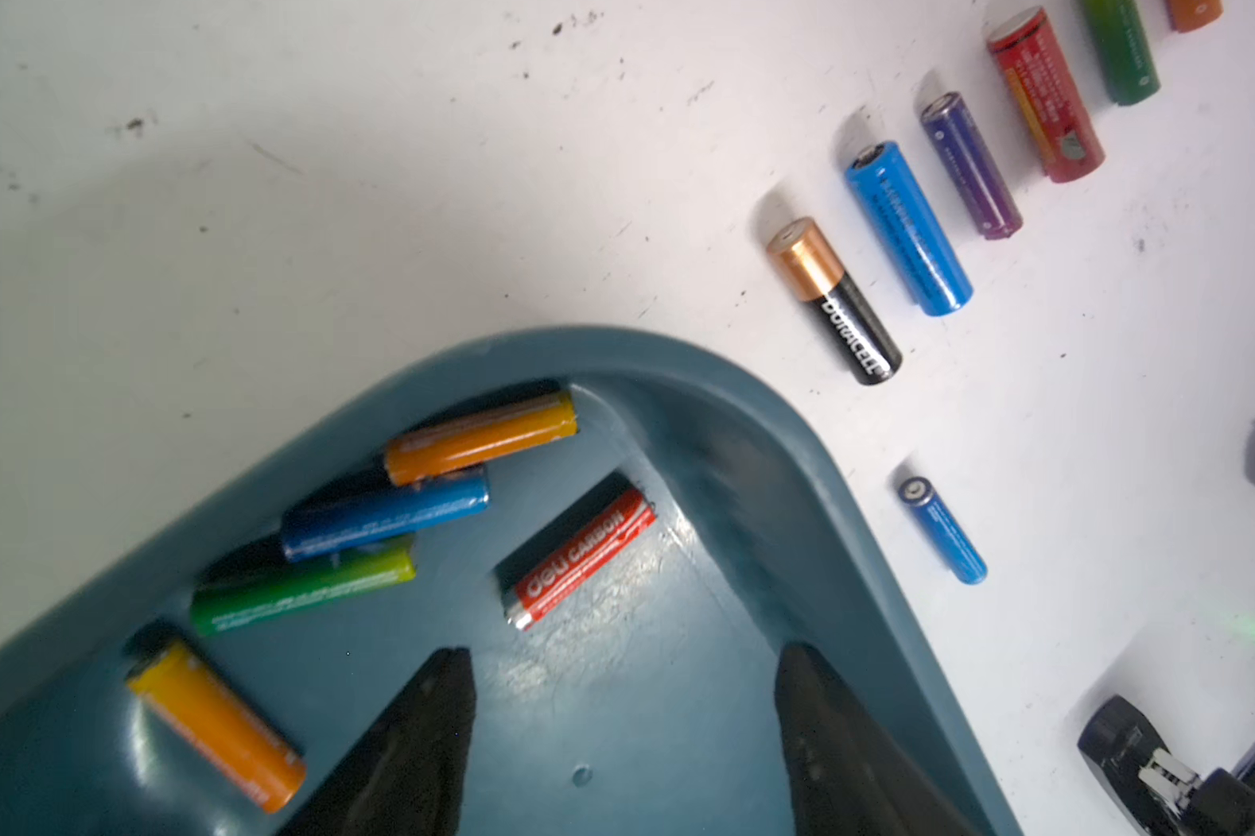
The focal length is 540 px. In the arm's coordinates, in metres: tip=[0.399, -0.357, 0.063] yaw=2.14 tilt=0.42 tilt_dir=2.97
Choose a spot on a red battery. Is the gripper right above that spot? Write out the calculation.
Red battery: pixel (583, 555)
Where the gripper would land: (585, 558)
Error right in the image ~ 0.000 m
Error up in the image ~ 0.000 m
Image right, in the arm's axes = (cos(yaw), sin(yaw)) = (cos(2.14), sin(2.14)) = (-0.539, 0.842)
Image up, in the arm's axes = (-sin(yaw), cos(yaw)) = (-0.842, -0.539)
Move = error right * image right + error up * image up = 0.000 * (-0.539, 0.842) + 0.000 * (-0.842, -0.539) = (0.000, 0.000) m
New position = tip + move = (0.399, -0.357) + (0.000, 0.000) = (0.399, -0.357) m
Distance to move = sqrt(0.000**2 + 0.000**2) = 0.000 m
Lined up (within 0.02 m)? 0.000 < 0.02, so yes
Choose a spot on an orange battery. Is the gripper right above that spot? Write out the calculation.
Orange battery: pixel (482, 437)
Where the gripper would land: (585, 558)
Error right in the image ~ -0.024 m
Error up in the image ~ 0.032 m
Image right, in the arm's axes = (cos(yaw), sin(yaw)) = (cos(2.14), sin(2.14)) = (-0.539, 0.842)
Image up, in the arm's axes = (-sin(yaw), cos(yaw)) = (-0.842, -0.539)
Move = error right * image right + error up * image up = -0.024 * (-0.539, 0.842) + 0.032 * (-0.842, -0.539) = (-0.014, -0.037) m
New position = tip + move = (0.399, -0.357) + (-0.014, -0.037) = (0.385, -0.394) m
Distance to move = sqrt((-0.014)**2 + (-0.037)**2) = 0.040 m
Lined up (within 0.02 m)? 0.040 >= 0.02, so no
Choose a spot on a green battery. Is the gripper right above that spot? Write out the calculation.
Green battery: pixel (305, 587)
Where the gripper would land: (585, 558)
Error right in the image ~ -0.062 m
Error up in the image ~ 0.003 m
Image right, in the arm's axes = (cos(yaw), sin(yaw)) = (cos(2.14), sin(2.14)) = (-0.539, 0.842)
Image up, in the arm's axes = (-sin(yaw), cos(yaw)) = (-0.842, -0.539)
Move = error right * image right + error up * image up = -0.062 * (-0.539, 0.842) + 0.003 * (-0.842, -0.539) = (0.031, -0.054) m
New position = tip + move = (0.399, -0.357) + (0.031, -0.054) = (0.430, -0.411) m
Distance to move = sqrt(0.031**2 + (-0.054)**2) = 0.062 m
Lined up (within 0.02 m)? 0.062 >= 0.02, so no
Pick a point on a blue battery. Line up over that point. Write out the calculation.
Blue battery: pixel (386, 515)
Where the gripper would land: (585, 558)
Error right in the image ~ -0.044 m
Error up in the image ~ 0.016 m
Image right, in the arm's axes = (cos(yaw), sin(yaw)) = (cos(2.14), sin(2.14)) = (-0.539, 0.842)
Image up, in the arm's axes = (-sin(yaw), cos(yaw)) = (-0.842, -0.539)
Move = error right * image right + error up * image up = -0.044 * (-0.539, 0.842) + 0.016 * (-0.842, -0.539) = (0.010, -0.046) m
New position = tip + move = (0.399, -0.357) + (0.010, -0.046) = (0.409, -0.403) m
Distance to move = sqrt(0.010**2 + (-0.046)**2) = 0.047 m
Lined up to begin with (within 0.02 m)? 0.047 >= 0.02, so no
